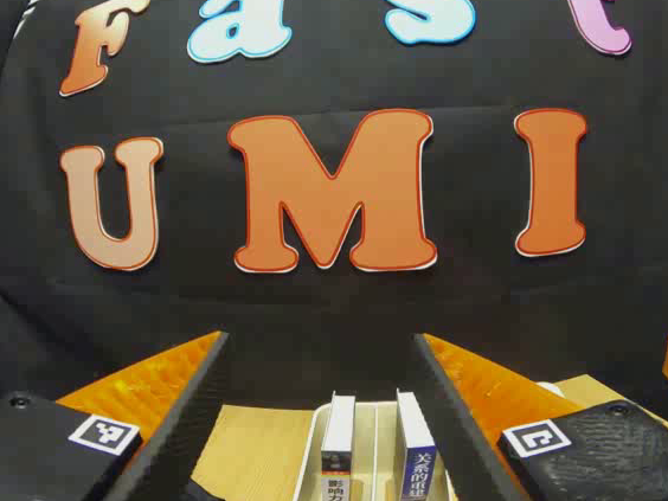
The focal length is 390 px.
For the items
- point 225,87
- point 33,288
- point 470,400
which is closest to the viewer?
point 470,400

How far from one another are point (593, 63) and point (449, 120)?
0.379 meters

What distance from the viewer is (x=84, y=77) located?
0.633 m

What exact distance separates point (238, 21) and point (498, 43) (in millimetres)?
522

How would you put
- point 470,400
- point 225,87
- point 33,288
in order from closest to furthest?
point 470,400 → point 225,87 → point 33,288

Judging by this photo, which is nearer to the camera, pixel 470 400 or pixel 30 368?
pixel 470 400

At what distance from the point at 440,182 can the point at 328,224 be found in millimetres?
211

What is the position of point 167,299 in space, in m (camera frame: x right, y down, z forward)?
(-0.335, 0.123, 0.719)

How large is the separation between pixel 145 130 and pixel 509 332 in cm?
85.4

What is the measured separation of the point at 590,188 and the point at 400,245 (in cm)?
39.6

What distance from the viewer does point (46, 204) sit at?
0.704 metres

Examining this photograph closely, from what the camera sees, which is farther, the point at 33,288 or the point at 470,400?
the point at 33,288

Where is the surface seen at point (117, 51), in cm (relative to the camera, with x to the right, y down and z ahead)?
(-47.7, -47.2, 61.9)

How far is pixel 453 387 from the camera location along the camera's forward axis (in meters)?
0.111

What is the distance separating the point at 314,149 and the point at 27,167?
0.721 m

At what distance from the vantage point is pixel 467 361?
0.129m

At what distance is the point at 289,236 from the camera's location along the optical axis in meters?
0.665

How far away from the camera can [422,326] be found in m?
0.693

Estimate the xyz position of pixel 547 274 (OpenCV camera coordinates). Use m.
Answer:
(0.418, 0.069, 0.665)

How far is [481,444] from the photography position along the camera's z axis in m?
0.079

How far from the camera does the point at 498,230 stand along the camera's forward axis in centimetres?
64.8

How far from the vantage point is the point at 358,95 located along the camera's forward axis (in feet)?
2.027
